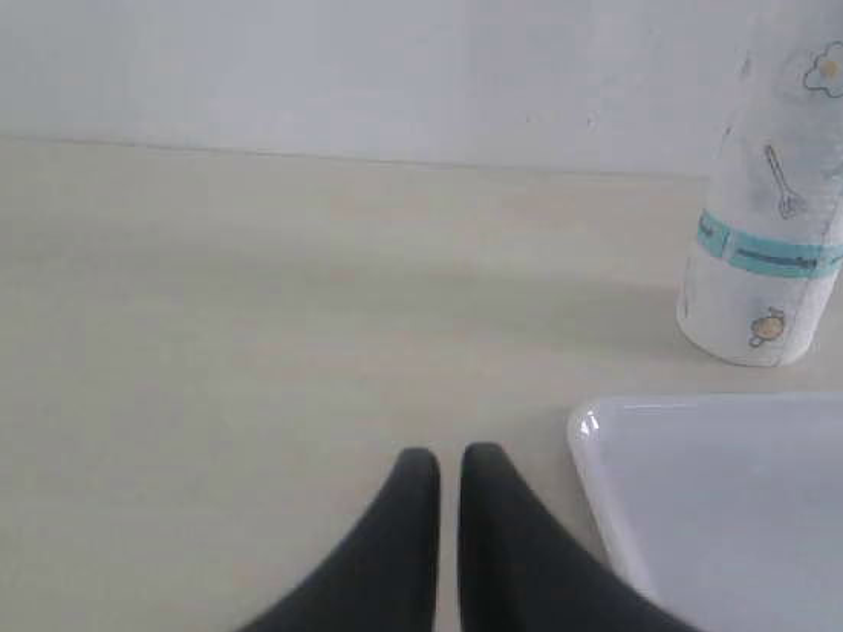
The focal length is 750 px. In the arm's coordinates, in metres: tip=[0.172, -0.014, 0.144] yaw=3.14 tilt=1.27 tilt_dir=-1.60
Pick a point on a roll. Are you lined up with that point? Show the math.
Roll: pixel (790, 185)
Where the gripper would land, going straight down: below the image
Offset right in the image ≈ 0.180 m
Offset up in the image ≈ 0.279 m
Image right, in the arm's axes = (cos(yaw), sin(yaw)) = (cos(3.14), sin(3.14)) = (-1.000, 0.002)
Image up, in the arm's axes = (-sin(yaw), cos(yaw)) = (-0.002, -1.000)
Move = offset right · image right + offset up · image up = 0.180 · (-1.000, 0.002) + 0.279 · (-0.002, -1.000) = (-0.181, -0.279) m
Target = tip + move = (0.172, -0.014) + (-0.181, -0.279) = (-0.009, -0.293) m
Length of the move = √((-0.181)² + (-0.279)²) = 0.333 m
Lined up (within 0.02 m)? 0.333 ≥ 0.02, so no
